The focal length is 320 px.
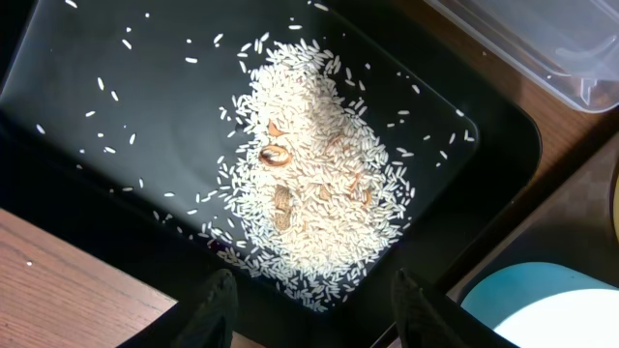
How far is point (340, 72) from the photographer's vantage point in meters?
0.177

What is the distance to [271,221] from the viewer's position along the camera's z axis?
201 millimetres

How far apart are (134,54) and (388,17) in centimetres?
13.6

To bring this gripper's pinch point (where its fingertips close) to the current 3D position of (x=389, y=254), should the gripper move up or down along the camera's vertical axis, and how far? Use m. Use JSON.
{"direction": "down", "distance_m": 0.020}

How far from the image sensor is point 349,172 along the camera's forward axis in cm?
18.8

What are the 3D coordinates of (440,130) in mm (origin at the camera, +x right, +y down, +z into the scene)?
(77, -26, 188)

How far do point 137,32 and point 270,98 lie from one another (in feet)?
0.259

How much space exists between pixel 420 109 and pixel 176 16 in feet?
0.474

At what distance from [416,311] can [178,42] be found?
0.566 ft

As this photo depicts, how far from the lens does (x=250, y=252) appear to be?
210 mm

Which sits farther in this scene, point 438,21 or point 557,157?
point 557,157

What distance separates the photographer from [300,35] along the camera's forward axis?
17.0cm

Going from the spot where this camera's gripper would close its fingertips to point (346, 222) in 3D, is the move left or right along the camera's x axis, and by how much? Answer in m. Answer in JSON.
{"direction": "right", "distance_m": 0.023}

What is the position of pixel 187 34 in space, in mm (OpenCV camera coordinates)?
(-68, -76, 169)

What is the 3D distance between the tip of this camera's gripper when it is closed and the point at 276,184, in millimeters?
103

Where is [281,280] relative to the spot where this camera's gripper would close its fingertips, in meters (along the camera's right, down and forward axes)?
(-0.020, 0.040, 0.122)

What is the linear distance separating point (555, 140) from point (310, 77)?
0.511 feet

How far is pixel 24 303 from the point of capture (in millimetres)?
225

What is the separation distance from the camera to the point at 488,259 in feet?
0.684

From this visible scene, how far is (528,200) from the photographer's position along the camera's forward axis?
0.663ft

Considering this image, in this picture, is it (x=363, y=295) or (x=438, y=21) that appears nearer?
(x=438, y=21)

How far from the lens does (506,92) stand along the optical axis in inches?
7.22

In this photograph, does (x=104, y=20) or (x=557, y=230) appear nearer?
(x=104, y=20)

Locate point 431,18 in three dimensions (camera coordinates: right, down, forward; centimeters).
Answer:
(6.5, -8.5, 17.0)

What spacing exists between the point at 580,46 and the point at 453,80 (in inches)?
3.16
